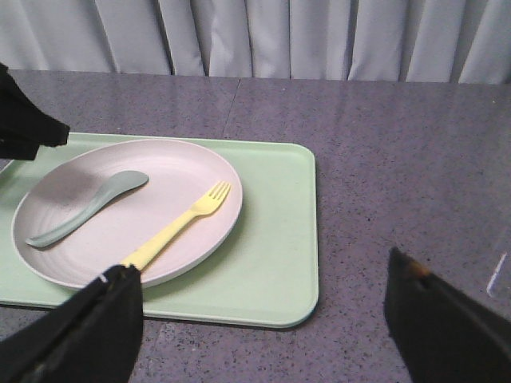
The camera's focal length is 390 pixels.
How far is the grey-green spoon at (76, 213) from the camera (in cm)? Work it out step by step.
True size ≈ 13.8 cm
Edges: (30, 244), (140, 172)
Size in the image = √((140 − 30)² + (244 − 172)²) = 131 px
Distance from the camera = focal length × true size ÷ size in the image = 390 × 13.8 ÷ 131 = 41.1 cm
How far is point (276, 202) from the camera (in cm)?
44.2
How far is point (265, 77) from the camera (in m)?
0.720
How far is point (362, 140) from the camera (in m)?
0.548
